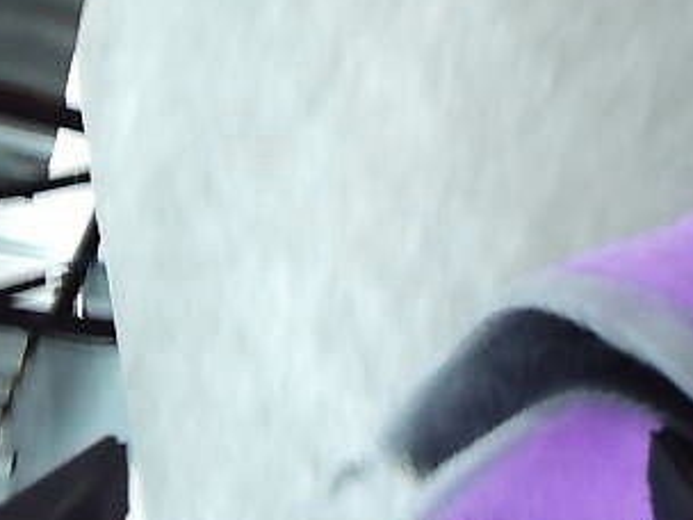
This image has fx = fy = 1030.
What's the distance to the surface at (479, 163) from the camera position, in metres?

Around 0.246m

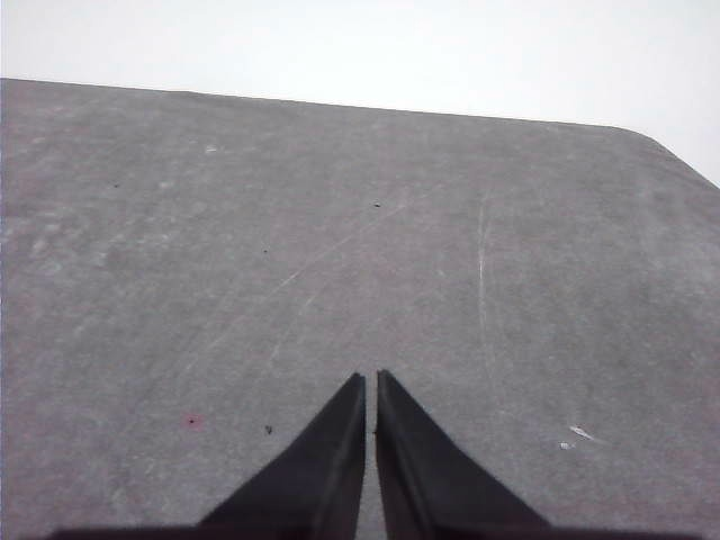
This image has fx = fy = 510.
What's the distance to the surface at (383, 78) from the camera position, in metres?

Around 0.655m

